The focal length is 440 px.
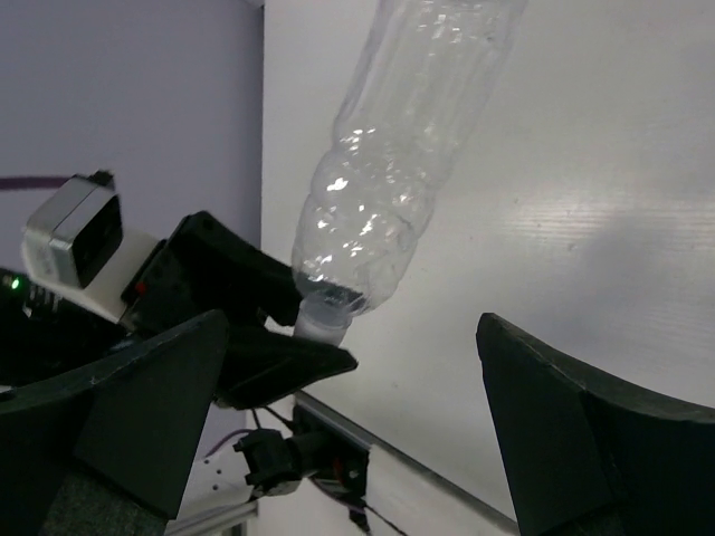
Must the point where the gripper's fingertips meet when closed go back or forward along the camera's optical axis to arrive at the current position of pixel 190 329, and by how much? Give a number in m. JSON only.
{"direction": "back", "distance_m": 0.027}

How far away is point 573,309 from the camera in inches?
14.94

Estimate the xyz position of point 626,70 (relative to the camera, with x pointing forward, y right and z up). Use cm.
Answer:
(33.8, 20.2, 15.1)

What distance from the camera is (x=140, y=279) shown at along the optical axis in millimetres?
242

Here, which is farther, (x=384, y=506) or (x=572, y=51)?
(x=384, y=506)

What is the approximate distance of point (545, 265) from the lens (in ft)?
1.307

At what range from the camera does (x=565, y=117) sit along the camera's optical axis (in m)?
0.377

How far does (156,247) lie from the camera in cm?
26.5

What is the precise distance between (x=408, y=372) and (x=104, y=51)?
0.685 m

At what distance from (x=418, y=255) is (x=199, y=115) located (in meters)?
0.524

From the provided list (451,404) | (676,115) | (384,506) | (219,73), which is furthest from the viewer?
(219,73)

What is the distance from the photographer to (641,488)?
0.201ft

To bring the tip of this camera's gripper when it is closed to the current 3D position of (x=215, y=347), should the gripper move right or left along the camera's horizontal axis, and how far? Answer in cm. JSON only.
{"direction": "left", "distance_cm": 4.3}

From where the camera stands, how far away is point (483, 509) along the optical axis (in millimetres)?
464

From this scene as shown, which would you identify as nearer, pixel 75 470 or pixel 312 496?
pixel 75 470

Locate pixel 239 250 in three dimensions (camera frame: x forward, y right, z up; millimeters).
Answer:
(274, -80, 9)

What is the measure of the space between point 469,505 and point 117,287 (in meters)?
0.423

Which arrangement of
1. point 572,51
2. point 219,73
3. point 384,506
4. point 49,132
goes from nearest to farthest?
point 572,51
point 384,506
point 49,132
point 219,73

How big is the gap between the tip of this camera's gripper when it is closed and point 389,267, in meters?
0.078

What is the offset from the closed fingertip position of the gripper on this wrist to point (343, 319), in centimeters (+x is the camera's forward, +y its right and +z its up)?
(9.7, -0.8, -1.2)

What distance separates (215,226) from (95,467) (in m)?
0.208

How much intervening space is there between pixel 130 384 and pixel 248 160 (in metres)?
0.824

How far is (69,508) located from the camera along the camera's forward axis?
7.4 cm

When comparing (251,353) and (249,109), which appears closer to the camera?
(251,353)

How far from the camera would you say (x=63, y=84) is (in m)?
0.665

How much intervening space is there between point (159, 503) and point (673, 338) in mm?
352

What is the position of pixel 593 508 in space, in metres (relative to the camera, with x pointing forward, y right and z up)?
(0.074, 0.038, -0.042)
